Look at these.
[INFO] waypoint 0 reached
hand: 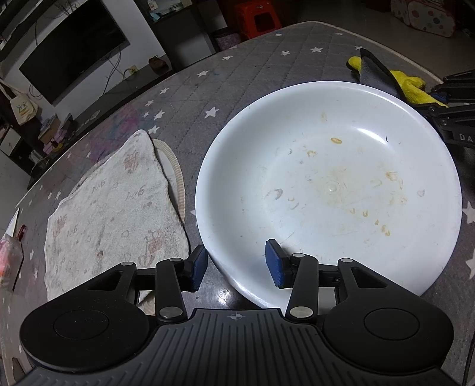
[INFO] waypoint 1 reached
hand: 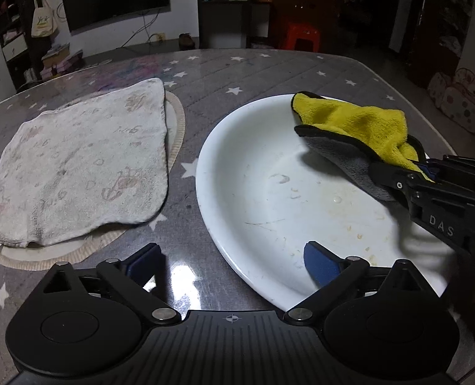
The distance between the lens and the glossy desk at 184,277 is 145 mm.
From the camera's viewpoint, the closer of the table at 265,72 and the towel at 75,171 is the towel.
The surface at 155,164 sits 204 mm from the camera.
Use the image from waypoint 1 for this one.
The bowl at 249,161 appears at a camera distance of 197 mm.
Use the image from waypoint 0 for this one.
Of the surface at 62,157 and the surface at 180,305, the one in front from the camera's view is the surface at 180,305.
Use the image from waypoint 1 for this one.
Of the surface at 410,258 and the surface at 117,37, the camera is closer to the surface at 410,258.
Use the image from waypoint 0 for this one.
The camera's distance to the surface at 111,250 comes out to 238 mm.
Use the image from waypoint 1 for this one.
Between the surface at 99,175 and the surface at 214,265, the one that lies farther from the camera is the surface at 99,175.
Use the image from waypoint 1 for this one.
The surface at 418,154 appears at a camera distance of 170 mm.
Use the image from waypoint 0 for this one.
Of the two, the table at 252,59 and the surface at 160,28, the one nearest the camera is the table at 252,59.
